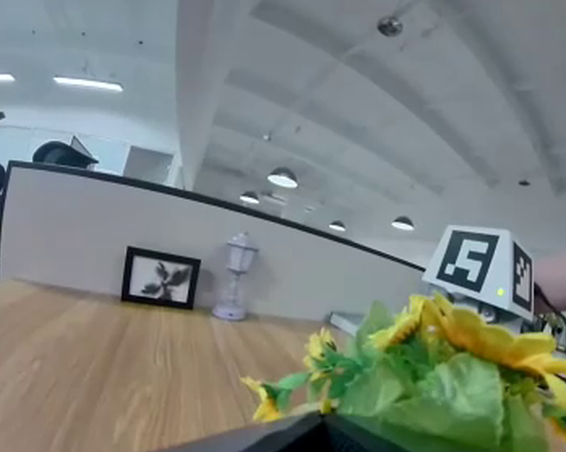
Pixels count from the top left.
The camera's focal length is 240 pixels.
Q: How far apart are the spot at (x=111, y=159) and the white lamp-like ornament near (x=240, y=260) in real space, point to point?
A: It comes to 189.3 inches.
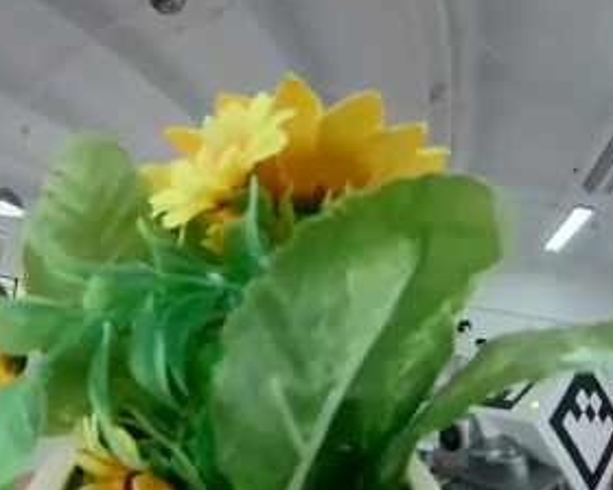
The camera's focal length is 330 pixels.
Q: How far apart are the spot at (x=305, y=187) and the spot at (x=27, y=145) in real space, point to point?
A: It comes to 196.7 inches.
